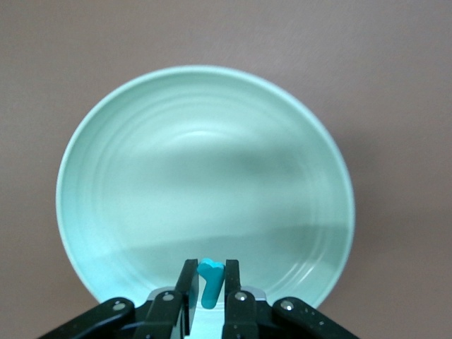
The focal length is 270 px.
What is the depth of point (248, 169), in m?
0.191
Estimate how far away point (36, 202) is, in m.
0.217
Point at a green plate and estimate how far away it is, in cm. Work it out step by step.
Pixel: (198, 162)
Edges: (57, 184), (351, 186)
Apparent size = sqrt((351 - 57)^2 + (186 - 184)^2) = 294 px
Real size ≈ 19.1 cm
Distance = focal length * real size / apparent size = 270 * 19.1 / 294 = 17.5 cm
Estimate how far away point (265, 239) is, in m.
0.200
